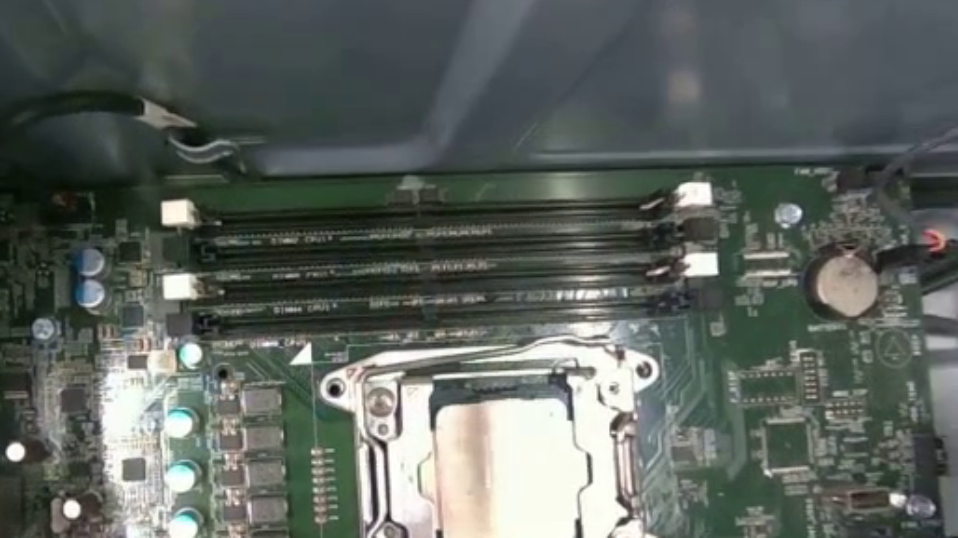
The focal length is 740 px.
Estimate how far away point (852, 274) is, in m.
0.231
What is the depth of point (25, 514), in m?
0.211
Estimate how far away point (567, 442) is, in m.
0.218
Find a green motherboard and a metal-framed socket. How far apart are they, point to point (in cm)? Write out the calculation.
Green motherboard: at (819, 438), depth ≈ 23.3 cm
Metal-framed socket: at (383, 479), depth ≈ 21.6 cm
Offset in the image plane ≈ 14.0 cm
Depth offset = 23.3 - 21.6 = 1.7 cm
Distance = √(offset in the image plane² + depth offset²) = √(14.0² + 1.7²) = 14.1 cm
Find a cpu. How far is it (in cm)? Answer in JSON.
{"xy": [513, 479], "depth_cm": 21.6}
